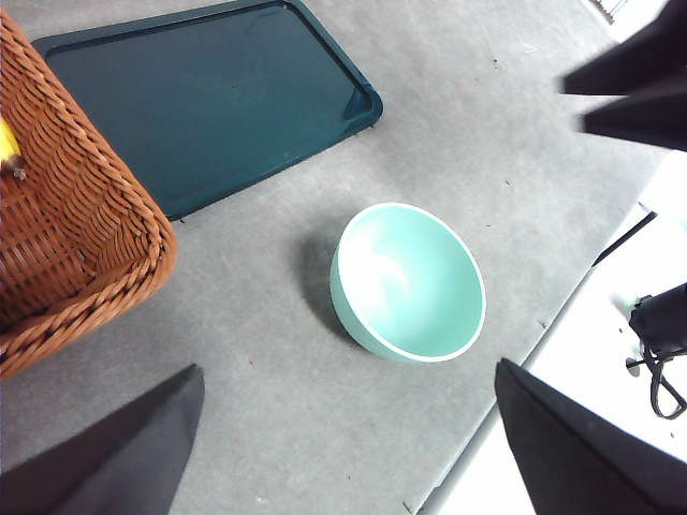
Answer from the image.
- A hand reaching in from which edge of the photo is less likely to knock the banana @ <13, 163>, right or left?
= right
- With the picture turned half a revolution, where would the gripper lie relative to the banana @ <13, 163>, left or right?
= left
- If the camera pans steadily, which direction, left or right, makes the brown wicker basket @ <89, 246> drop out of view soonest?
= right
